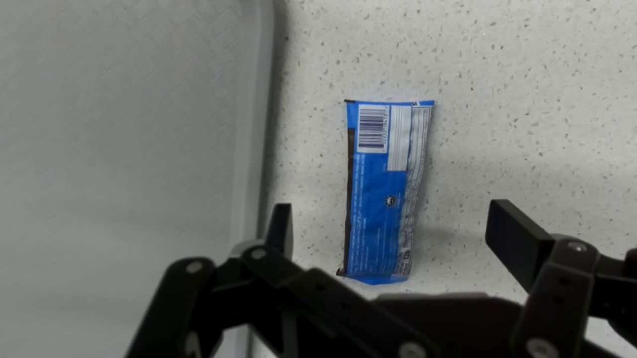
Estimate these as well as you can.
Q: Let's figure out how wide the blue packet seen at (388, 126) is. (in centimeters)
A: Maybe 4.8 centimetres.
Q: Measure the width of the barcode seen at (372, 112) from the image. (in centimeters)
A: Best guess: 1.8 centimetres.
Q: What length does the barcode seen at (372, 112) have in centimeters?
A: Somewhere around 2.9 centimetres.
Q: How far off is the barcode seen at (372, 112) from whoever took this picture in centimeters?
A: About 22.3 centimetres.
